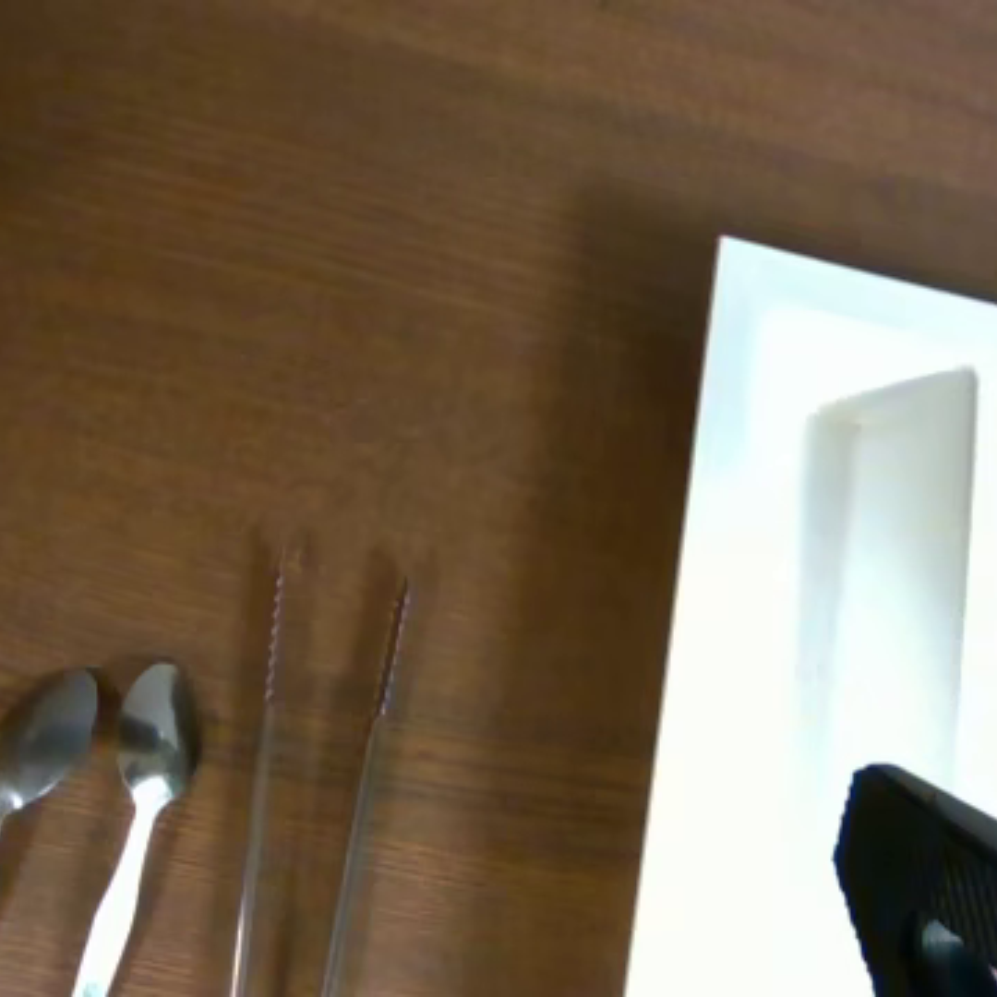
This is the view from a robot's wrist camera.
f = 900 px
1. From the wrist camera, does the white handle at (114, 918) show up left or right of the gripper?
Left.
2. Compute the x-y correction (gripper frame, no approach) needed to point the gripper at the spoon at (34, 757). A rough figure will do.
Left: 11 centimetres and down: 11 centimetres.
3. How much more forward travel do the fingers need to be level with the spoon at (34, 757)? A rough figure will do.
13 centimetres.
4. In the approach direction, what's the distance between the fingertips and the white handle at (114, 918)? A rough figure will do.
11 centimetres.
